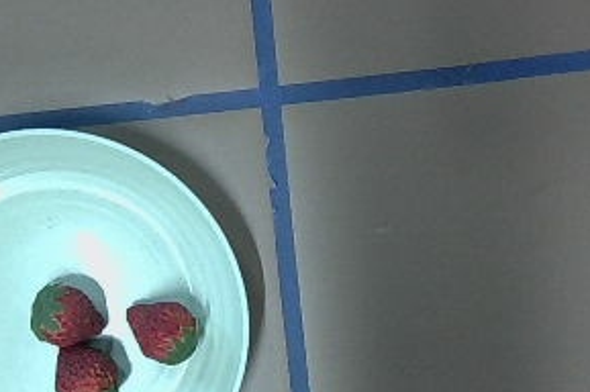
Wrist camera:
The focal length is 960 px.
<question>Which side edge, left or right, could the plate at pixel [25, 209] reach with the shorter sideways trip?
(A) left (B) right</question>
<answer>A</answer>
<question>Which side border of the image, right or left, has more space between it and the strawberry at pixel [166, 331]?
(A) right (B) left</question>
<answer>A</answer>
